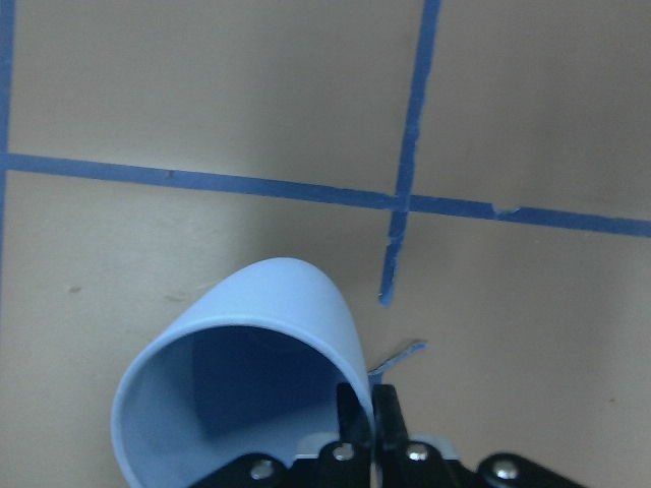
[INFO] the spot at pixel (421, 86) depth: 27 cm
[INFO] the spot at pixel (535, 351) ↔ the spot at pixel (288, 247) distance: 17 cm
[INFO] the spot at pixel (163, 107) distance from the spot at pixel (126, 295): 11 cm
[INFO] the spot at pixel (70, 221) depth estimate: 28 cm
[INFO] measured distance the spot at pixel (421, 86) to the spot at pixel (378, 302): 13 cm
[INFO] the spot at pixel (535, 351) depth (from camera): 29 cm
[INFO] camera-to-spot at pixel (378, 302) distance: 29 cm
